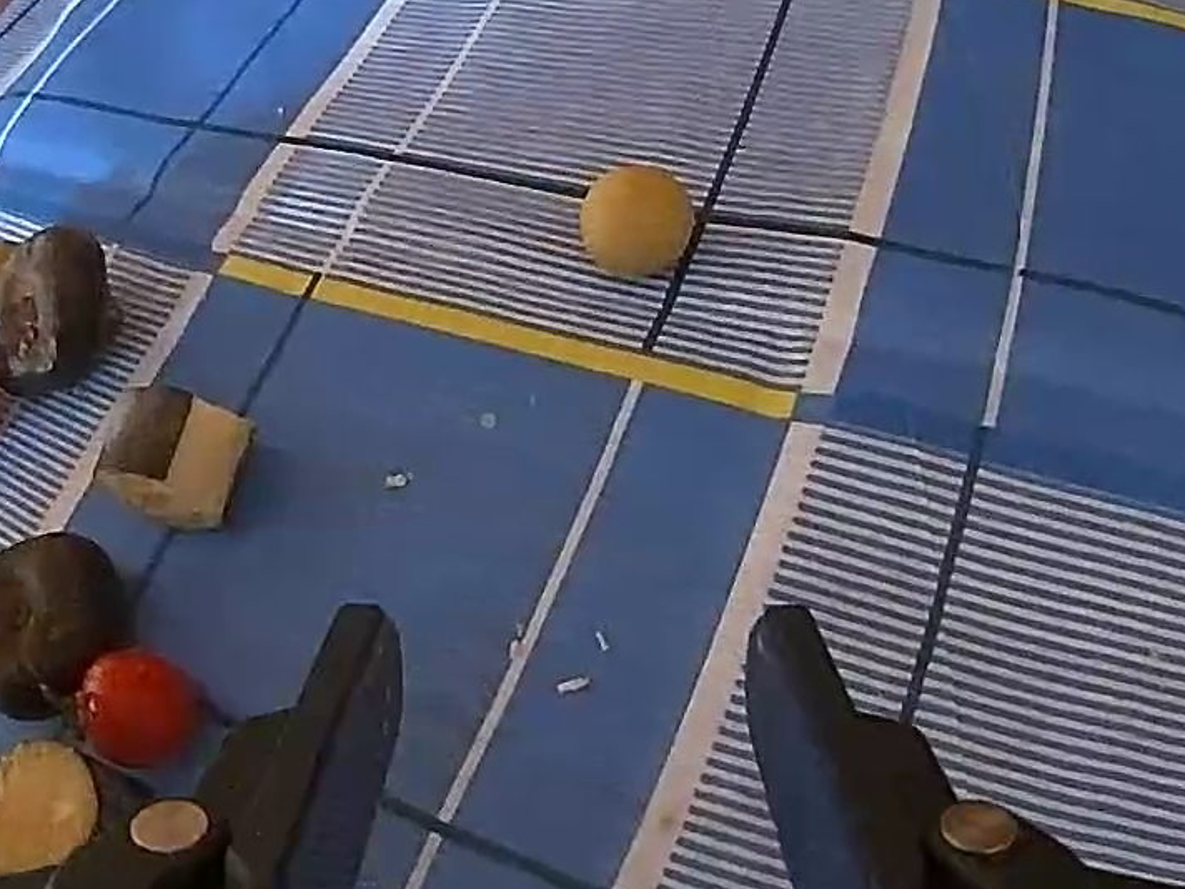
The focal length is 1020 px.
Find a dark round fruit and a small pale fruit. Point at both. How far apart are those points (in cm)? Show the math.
Dark round fruit: pixel (42, 610), depth ~ 20.1 cm
Small pale fruit: pixel (634, 220), depth ~ 23.1 cm
Difference in the image plane ~ 15.8 cm
Depth difference = 23.1 - 20.1 = 3.0 cm
Total distance = sqrt(difference in the image plane**2 + depth difference**2) = sqrt(15.8**2 + 3.0**2) = 16.1 cm
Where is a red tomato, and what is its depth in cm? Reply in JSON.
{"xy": [135, 701], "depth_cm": 18.7}
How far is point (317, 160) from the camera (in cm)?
29.0
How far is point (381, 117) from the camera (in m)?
0.294
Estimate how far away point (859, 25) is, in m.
0.270
